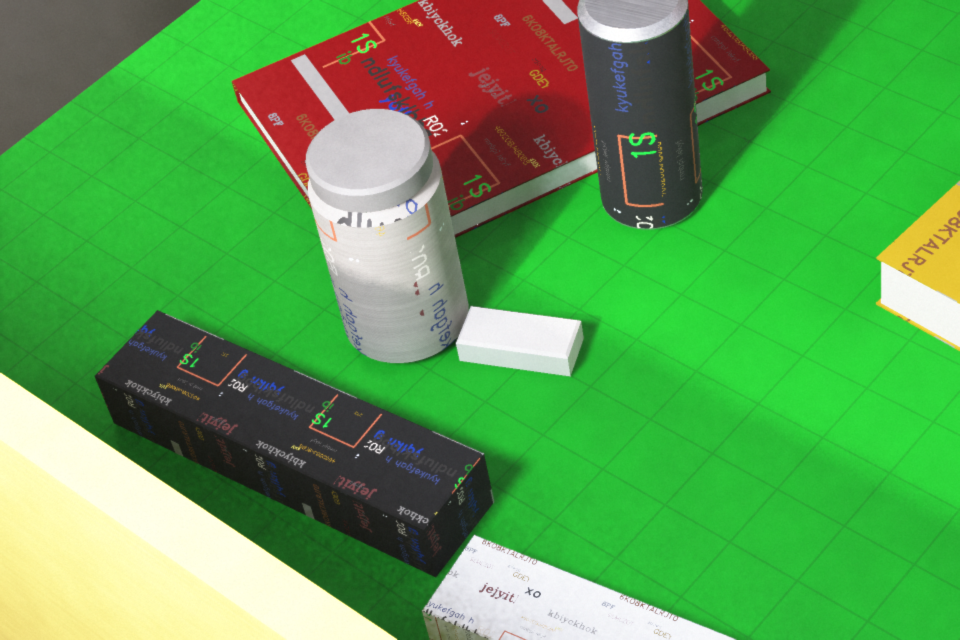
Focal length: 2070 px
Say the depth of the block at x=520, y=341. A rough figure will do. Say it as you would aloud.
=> one hundred one centimetres
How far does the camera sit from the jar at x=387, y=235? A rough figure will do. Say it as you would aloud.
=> ninety-six centimetres
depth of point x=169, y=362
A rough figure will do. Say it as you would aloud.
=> one hundred centimetres
